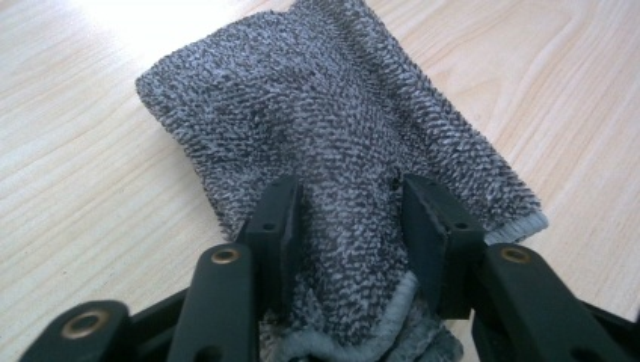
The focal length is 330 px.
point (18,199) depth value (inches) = 5
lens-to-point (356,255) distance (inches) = 3
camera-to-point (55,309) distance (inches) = 4
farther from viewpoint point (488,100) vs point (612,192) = point (488,100)
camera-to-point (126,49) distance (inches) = 7
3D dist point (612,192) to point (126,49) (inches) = 9
